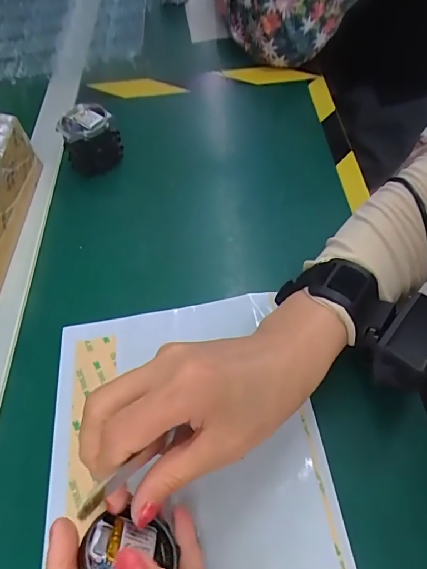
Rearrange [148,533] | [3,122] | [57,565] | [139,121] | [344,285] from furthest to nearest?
1. [139,121]
2. [3,122]
3. [344,285]
4. [148,533]
5. [57,565]

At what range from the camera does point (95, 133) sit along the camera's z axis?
41.4 cm

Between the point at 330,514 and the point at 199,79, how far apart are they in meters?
0.495

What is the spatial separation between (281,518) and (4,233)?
311mm

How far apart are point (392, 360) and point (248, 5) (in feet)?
1.501

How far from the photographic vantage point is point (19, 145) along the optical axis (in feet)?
1.326

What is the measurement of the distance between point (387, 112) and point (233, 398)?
67.5 centimetres

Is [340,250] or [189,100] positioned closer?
[340,250]

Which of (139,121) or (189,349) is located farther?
(139,121)

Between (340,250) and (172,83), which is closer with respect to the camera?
(340,250)

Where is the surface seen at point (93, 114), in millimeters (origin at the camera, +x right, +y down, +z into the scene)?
(-117, -166, 427)

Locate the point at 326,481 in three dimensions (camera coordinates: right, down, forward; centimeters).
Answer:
(6.7, 11.7, 24.8)

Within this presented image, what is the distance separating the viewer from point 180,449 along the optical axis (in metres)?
0.203

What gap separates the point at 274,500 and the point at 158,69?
19.94 inches

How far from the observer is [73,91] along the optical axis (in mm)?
548

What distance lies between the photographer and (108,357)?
1.030ft

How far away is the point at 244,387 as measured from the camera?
0.652ft

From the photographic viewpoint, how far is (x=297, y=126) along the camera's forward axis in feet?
1.590

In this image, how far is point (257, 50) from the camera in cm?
52.6

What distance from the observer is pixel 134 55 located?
0.559 meters

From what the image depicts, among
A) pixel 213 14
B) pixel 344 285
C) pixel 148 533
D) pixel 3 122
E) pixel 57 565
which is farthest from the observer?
pixel 213 14

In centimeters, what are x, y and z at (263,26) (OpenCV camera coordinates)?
(5.8, -29.7, 50.0)

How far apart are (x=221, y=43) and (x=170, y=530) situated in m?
0.578
